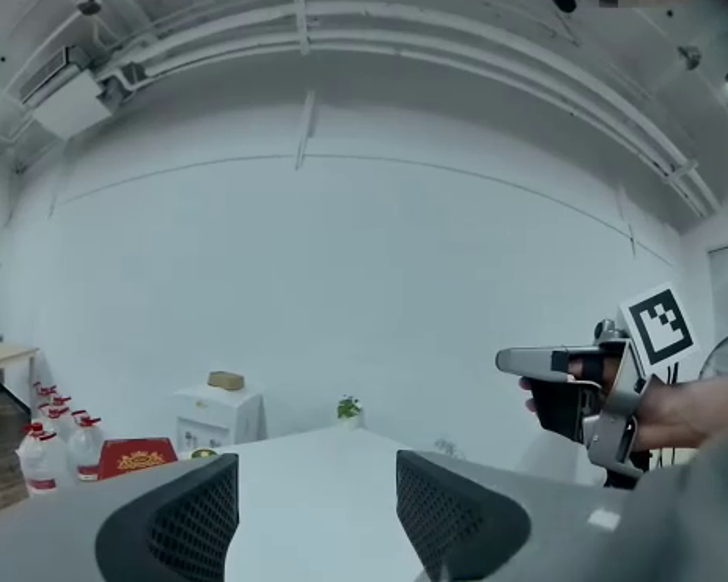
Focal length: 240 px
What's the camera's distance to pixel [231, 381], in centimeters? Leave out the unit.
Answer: 84.7
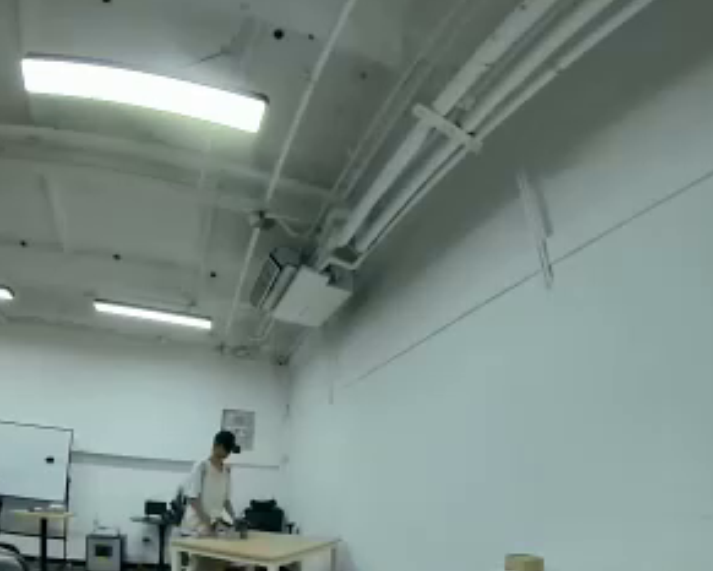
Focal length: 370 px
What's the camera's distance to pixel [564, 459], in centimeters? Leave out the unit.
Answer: 120.9
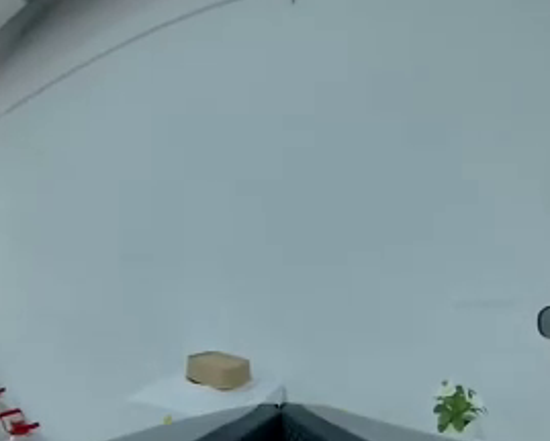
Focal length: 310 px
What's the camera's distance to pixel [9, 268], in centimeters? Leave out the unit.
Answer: 138.0
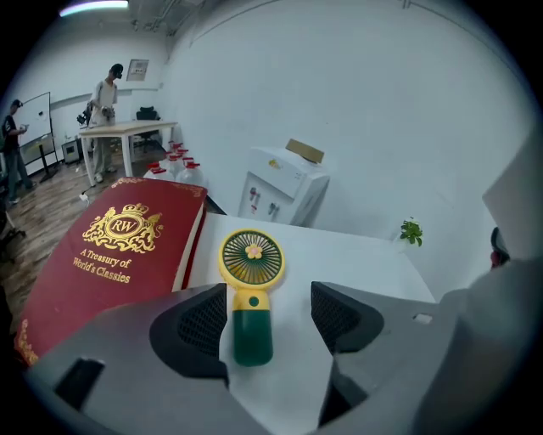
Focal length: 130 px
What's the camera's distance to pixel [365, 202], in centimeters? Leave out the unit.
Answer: 54.3
